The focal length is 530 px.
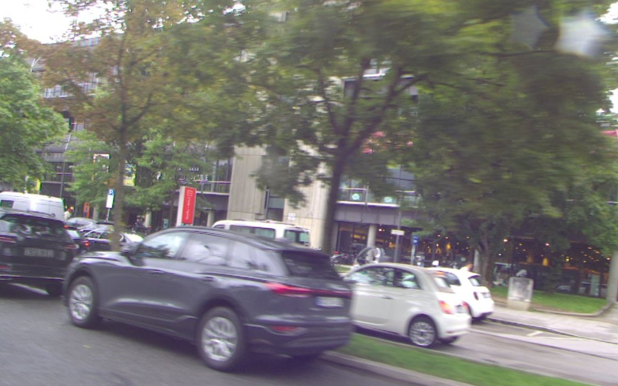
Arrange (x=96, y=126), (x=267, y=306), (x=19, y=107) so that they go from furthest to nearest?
(x=19, y=107) > (x=96, y=126) > (x=267, y=306)

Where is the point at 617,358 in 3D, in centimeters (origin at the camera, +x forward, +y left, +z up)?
(1182, -731, -374)

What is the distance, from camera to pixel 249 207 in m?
42.0

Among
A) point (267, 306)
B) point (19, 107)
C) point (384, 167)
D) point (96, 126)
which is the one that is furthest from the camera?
point (19, 107)

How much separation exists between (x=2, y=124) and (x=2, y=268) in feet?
31.0

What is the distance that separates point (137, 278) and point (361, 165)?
14.6ft

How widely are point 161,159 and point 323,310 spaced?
30470 millimetres

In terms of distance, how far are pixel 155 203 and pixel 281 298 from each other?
3572 cm

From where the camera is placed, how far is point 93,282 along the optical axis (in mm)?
8048

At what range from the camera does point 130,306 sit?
737 cm

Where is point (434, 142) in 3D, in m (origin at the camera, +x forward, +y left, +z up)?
(9.45, -2.23, 0.84)

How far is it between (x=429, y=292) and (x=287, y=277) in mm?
4531

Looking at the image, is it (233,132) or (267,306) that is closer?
(267,306)

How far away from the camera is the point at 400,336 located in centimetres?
1099

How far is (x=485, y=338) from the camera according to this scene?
1272 centimetres

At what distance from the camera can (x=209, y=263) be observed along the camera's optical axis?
6.80 meters

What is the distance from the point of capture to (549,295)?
84.1 ft

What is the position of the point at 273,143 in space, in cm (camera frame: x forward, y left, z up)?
(1132, 71, 96)

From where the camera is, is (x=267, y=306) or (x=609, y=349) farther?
(x=609, y=349)

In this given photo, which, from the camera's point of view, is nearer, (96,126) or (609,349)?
(96,126)

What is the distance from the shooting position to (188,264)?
7.05 metres

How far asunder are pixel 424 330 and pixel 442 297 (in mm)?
680

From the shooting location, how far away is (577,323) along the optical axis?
17.3 metres
